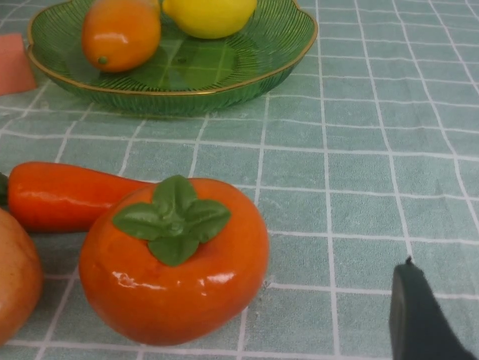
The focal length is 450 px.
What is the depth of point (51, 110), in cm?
36.6
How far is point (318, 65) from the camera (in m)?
0.440
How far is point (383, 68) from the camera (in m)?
0.442
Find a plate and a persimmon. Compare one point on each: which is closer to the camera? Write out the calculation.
Plate: pixel (203, 75), depth ≈ 41.4 cm
Persimmon: pixel (174, 253), depth ≈ 19.5 cm
Compare the depths: 19.5 < 41.4
Answer: persimmon
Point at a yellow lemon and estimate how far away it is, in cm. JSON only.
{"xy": [209, 19], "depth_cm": 43.5}
